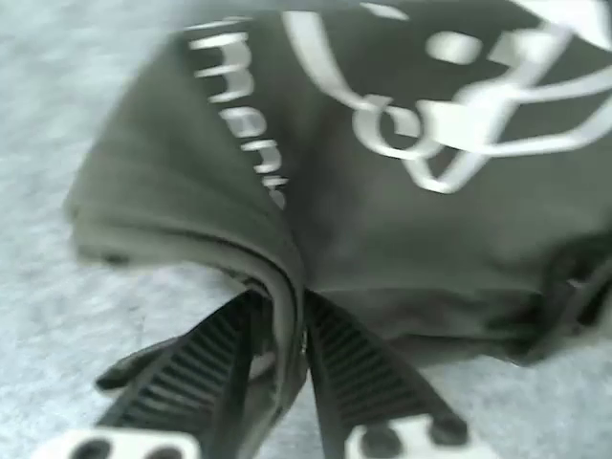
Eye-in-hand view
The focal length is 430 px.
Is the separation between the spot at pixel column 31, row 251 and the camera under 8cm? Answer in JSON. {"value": false}
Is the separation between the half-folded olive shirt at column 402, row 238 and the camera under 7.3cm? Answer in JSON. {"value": false}
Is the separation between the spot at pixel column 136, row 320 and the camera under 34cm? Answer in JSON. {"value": true}
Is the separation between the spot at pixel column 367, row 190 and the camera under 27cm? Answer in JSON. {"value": true}
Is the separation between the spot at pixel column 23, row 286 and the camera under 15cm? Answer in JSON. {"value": false}
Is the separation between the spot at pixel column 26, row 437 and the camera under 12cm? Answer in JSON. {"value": false}
